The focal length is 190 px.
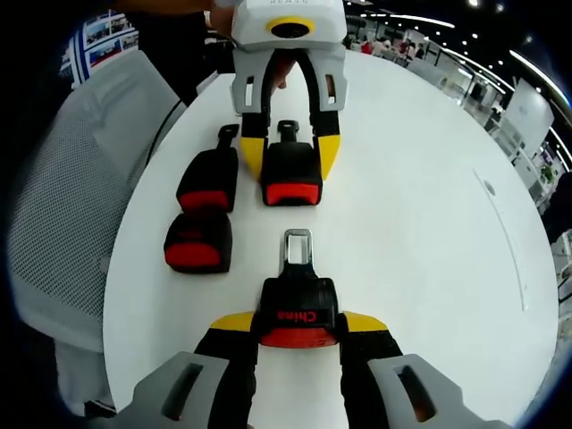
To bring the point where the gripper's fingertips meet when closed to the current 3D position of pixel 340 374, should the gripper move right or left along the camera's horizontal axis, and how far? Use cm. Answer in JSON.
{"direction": "right", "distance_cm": 3.4}

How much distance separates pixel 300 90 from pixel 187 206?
35.6 centimetres

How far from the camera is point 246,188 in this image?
0.639 feet

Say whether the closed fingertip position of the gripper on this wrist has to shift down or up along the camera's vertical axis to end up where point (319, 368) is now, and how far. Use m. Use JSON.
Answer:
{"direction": "down", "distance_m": 0.052}

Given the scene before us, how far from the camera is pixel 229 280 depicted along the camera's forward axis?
147 mm

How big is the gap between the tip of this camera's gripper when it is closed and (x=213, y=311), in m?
0.069

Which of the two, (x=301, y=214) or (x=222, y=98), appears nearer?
(x=301, y=214)

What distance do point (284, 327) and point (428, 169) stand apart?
0.306m

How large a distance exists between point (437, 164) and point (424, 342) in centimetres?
28.8

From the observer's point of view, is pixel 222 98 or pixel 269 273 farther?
pixel 222 98

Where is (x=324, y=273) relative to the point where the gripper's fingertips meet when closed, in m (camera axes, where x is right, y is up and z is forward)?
(0.024, 0.019, 0.030)

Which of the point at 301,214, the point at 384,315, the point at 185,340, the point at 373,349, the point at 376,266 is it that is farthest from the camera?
the point at 301,214

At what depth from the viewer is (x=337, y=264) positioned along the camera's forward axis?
159mm

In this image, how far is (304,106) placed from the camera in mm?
301

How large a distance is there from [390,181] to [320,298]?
0.587ft

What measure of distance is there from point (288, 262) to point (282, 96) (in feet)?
1.109

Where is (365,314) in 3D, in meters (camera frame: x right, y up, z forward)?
(0.061, -0.077, 0.138)

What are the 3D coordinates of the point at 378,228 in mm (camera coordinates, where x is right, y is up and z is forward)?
(88, -6, 180)

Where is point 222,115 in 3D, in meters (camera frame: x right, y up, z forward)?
(-0.120, 0.186, 0.277)

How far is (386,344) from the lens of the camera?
0.212 feet

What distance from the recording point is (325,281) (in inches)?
4.78

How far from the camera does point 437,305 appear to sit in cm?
13.9

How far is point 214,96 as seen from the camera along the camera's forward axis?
0.330 meters

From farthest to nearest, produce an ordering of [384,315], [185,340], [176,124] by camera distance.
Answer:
[176,124] > [384,315] > [185,340]

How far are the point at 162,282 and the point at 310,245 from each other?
5.59 inches

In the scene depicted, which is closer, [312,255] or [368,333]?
[368,333]

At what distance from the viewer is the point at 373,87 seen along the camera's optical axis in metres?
0.426
